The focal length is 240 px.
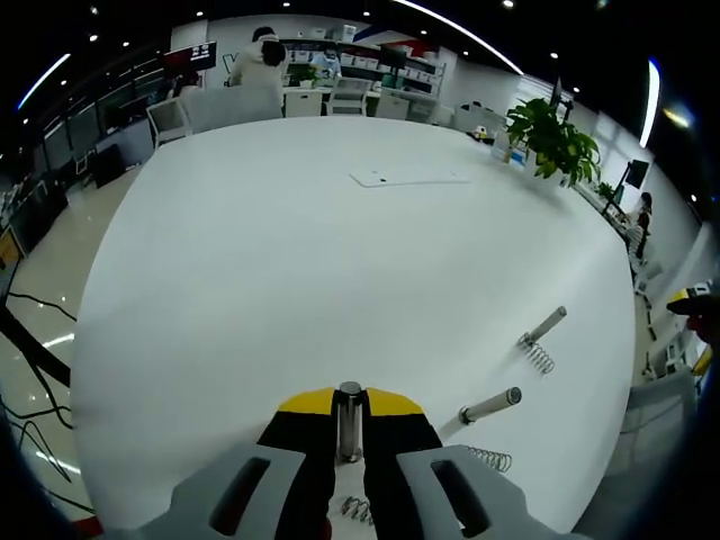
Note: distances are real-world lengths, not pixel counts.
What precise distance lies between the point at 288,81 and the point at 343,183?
3.556m

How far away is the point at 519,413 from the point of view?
150 millimetres

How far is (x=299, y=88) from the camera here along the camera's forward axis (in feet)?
7.283

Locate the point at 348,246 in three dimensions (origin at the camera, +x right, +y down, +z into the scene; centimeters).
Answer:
(-0.6, -3.7, 25.9)

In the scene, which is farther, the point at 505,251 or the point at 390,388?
the point at 505,251

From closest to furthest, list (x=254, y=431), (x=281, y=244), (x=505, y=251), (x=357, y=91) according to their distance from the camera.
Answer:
(x=254, y=431)
(x=281, y=244)
(x=505, y=251)
(x=357, y=91)

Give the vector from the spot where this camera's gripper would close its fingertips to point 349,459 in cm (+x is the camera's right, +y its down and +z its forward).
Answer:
(-0.6, 5.8, 0.7)

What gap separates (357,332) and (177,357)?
0.512 ft

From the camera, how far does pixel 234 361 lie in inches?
6.27

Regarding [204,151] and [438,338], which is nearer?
[438,338]

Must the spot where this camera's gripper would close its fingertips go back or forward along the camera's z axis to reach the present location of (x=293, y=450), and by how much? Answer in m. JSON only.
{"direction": "back", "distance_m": 0.056}

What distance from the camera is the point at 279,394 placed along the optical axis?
15.0 centimetres

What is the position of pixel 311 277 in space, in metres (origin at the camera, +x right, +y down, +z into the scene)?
(-0.041, -0.004, 0.224)

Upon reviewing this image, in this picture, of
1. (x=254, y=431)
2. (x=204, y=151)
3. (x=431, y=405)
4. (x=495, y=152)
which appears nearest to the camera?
(x=254, y=431)

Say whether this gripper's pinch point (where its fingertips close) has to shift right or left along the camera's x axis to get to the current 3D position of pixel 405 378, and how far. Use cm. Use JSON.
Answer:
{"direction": "right", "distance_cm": 3.6}

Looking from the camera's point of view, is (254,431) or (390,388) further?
(390,388)

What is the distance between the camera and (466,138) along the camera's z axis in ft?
3.075

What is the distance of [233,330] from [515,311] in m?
0.294

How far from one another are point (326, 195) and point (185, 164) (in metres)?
0.375

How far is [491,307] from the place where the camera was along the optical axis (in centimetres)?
22.8

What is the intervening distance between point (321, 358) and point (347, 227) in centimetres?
16.5

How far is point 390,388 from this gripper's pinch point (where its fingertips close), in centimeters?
5.8

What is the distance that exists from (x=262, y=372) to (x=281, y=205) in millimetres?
224

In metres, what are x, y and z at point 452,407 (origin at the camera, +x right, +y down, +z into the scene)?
(0.078, 0.099, 0.156)

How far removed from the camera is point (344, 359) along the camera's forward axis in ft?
0.575

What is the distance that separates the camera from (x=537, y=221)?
42.1 centimetres

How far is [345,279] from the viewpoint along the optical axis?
0.748 ft
